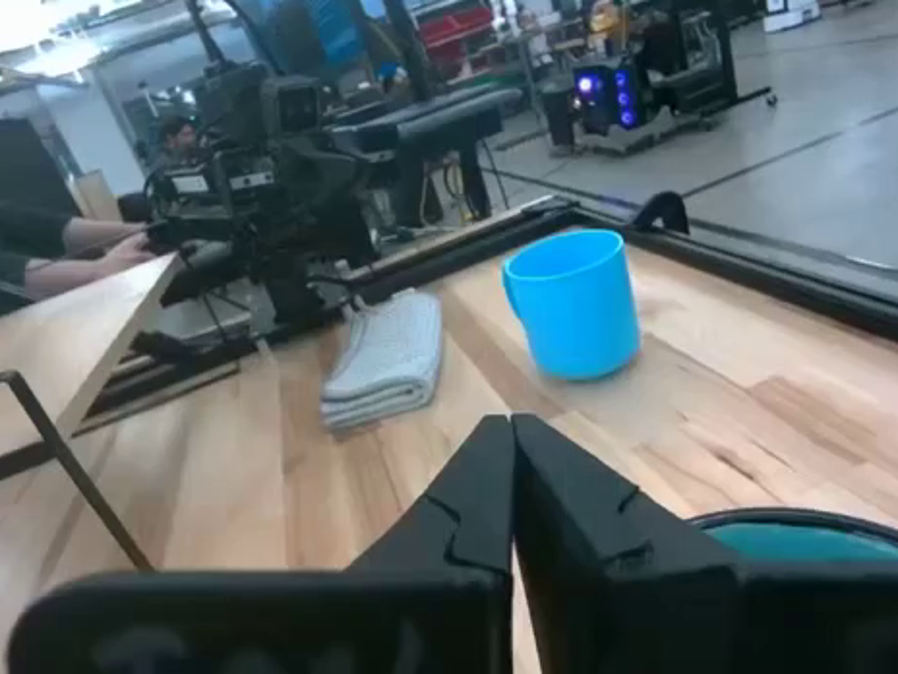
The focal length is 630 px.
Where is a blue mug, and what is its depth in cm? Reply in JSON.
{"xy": [566, 275], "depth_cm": 41.9}
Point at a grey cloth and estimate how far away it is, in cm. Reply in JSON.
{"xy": [380, 382], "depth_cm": 50.9}
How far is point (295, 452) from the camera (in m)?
0.511
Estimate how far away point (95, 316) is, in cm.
48.8
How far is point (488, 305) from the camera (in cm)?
65.8
